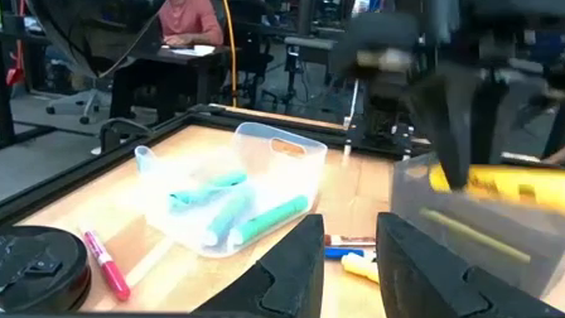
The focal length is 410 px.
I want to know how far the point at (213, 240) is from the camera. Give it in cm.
approx. 41.6 centimetres
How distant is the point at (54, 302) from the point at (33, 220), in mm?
approx. 174 millimetres
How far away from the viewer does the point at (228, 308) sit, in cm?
approx. 5.9 centimetres
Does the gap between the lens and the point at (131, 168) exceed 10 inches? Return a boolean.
true
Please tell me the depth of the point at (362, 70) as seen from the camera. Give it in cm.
approx. 27.9 centimetres
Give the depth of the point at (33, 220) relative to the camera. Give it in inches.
approx. 17.6 inches
